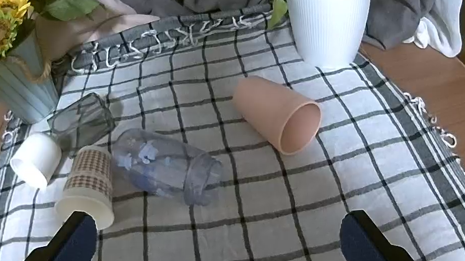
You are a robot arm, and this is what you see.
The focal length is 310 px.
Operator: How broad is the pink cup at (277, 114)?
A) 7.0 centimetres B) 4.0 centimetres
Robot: A) 7.0 centimetres
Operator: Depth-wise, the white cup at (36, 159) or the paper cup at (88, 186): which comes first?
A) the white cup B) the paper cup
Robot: B) the paper cup
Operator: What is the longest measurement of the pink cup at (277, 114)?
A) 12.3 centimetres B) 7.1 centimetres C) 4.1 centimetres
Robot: A) 12.3 centimetres
